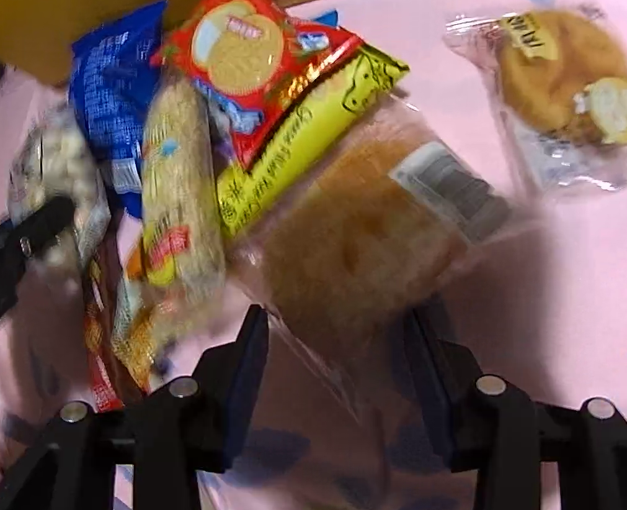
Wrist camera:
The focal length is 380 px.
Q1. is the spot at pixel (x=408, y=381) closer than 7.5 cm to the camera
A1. no

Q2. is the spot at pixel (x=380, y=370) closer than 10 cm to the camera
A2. no

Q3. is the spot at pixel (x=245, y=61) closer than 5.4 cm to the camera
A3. no

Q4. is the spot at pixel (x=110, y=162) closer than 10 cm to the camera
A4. no

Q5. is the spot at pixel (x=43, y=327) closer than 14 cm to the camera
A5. no

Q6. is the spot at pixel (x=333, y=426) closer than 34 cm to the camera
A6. yes

